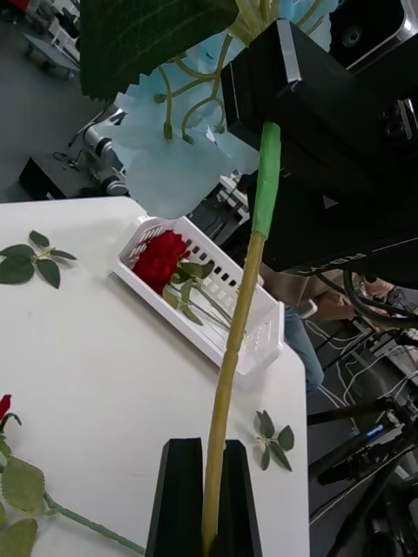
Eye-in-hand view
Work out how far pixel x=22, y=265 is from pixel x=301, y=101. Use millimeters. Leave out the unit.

512

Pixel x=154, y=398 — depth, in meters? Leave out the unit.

0.502

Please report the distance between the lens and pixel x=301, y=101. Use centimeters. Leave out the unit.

8.9

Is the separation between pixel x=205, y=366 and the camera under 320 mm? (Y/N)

N.

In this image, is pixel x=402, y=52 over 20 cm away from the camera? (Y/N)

N.

